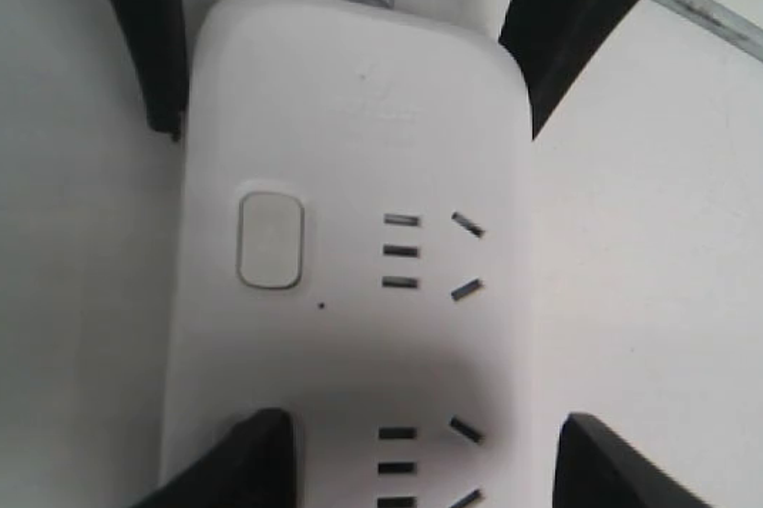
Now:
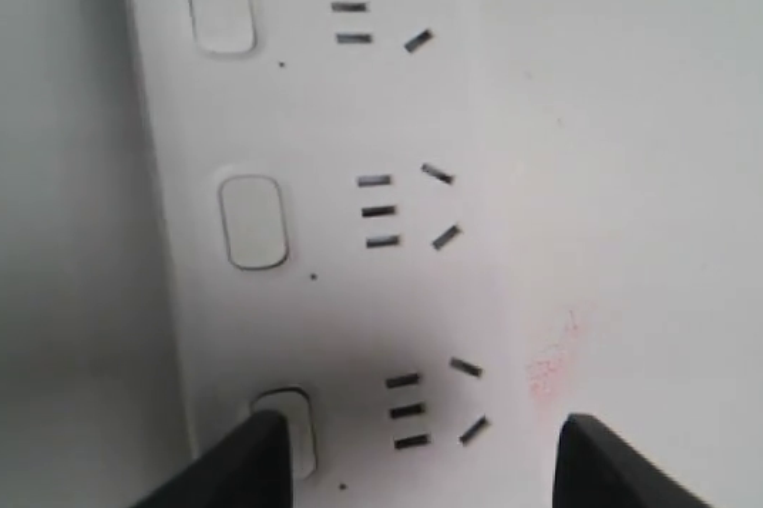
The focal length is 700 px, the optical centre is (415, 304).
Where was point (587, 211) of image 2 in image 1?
out of view
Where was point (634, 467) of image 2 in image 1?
on the gripper
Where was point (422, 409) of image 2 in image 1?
moved
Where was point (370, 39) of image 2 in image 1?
[414, 505]
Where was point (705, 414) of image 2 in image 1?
out of view
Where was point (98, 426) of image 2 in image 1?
out of view
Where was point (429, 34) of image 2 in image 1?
[478, 497]
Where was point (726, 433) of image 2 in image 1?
out of view
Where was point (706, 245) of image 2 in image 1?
out of view
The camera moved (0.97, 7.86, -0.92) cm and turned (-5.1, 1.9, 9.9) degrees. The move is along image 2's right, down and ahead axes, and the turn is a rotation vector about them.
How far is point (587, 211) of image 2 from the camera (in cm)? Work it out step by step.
Match in image 1: out of view, so can't triangulate
Depth ≈ 19.9 cm
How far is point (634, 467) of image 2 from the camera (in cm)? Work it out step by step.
Match in image 1: it moves with the camera, so can't triangulate
Depth ≈ 9.7 cm
